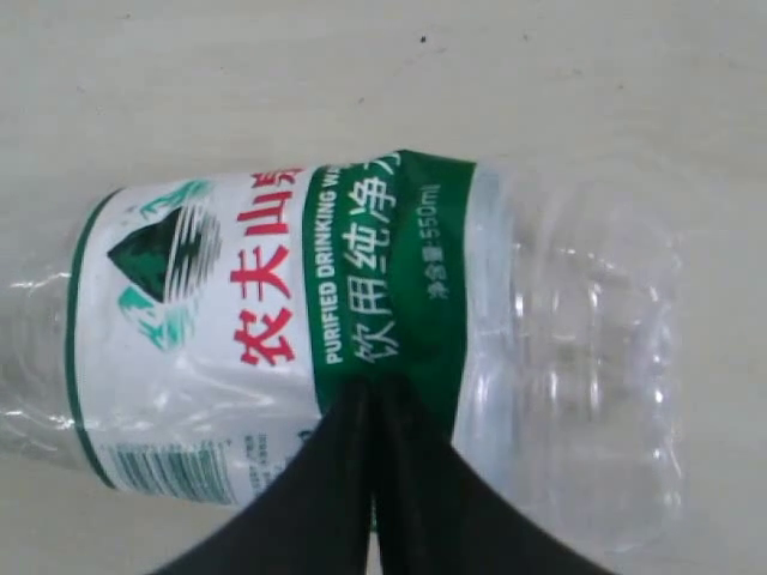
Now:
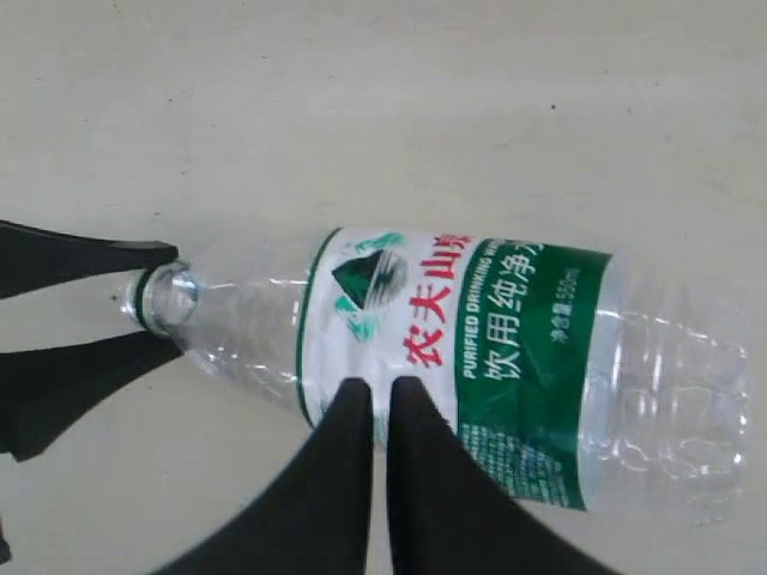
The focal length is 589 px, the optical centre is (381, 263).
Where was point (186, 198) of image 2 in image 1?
out of view
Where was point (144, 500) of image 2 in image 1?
out of view
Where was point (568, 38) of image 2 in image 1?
out of view
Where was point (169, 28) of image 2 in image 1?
out of view
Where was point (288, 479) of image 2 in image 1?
on the gripper
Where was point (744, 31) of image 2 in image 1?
out of view
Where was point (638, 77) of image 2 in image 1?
out of view
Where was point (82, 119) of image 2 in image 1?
out of view
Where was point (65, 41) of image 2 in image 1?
out of view
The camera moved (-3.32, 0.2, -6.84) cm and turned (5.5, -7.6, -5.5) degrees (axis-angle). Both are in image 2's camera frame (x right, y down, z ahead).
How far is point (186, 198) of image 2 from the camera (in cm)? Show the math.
Match in image 1: out of view, so can't triangulate
Depth by eye ≈ 28.8 cm
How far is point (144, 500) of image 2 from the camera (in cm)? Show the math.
Match in image 1: out of view, so can't triangulate
Depth by eye ≈ 27.3 cm
